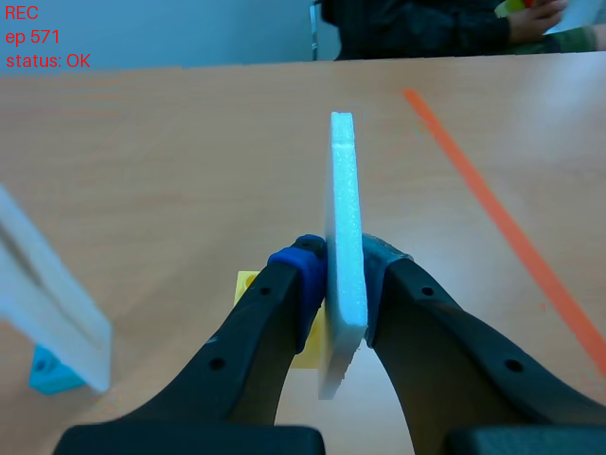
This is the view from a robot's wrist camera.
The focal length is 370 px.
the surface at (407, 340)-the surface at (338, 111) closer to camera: the surface at (407, 340)
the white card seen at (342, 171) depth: 107 mm
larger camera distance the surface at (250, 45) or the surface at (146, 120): the surface at (250, 45)
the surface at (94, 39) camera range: 832 mm
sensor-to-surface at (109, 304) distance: 255 mm
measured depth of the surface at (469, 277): 284 mm
